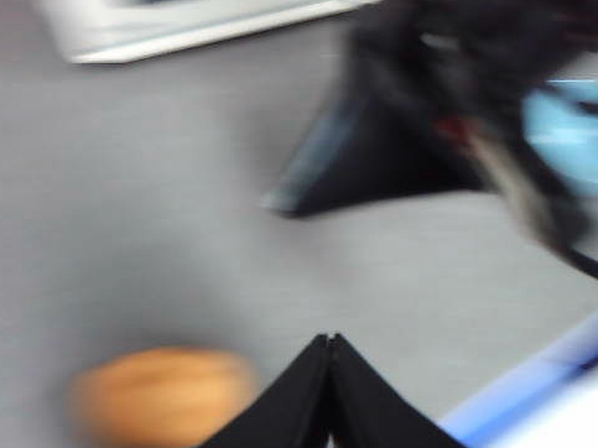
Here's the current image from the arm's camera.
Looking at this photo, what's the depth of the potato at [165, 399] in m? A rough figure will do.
0.36 meters
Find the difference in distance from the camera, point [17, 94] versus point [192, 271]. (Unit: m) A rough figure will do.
0.07 meters
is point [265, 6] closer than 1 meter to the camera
yes
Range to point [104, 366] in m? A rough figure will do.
0.40 meters
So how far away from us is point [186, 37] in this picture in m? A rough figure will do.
0.52 meters
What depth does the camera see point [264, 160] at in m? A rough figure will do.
0.50 meters
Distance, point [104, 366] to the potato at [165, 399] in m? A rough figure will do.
0.07 meters
